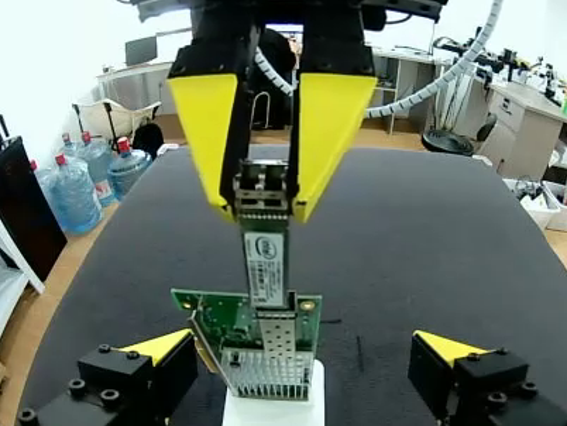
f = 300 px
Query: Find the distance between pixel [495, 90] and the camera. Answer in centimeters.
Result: 142.9cm.
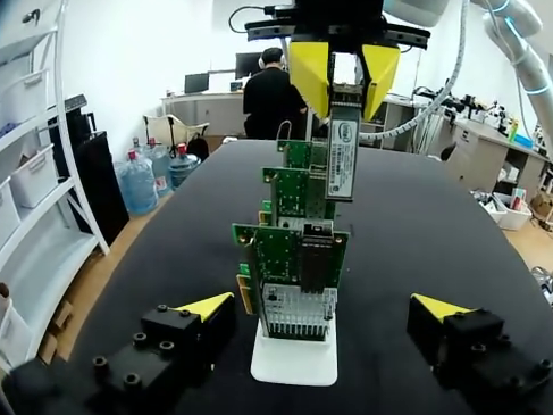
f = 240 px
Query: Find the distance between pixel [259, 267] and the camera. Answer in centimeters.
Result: 14.3cm.
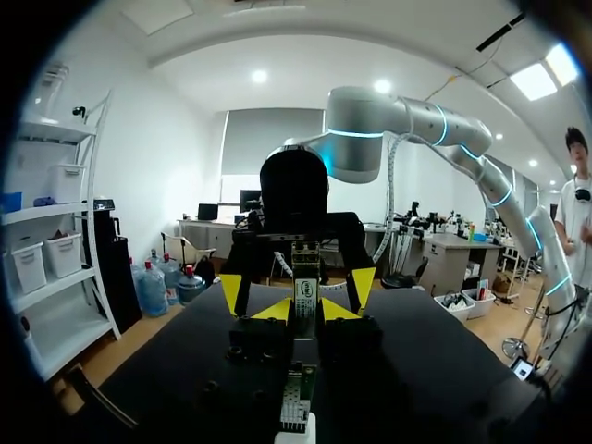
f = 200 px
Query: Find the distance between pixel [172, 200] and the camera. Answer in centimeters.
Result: 218.9cm.
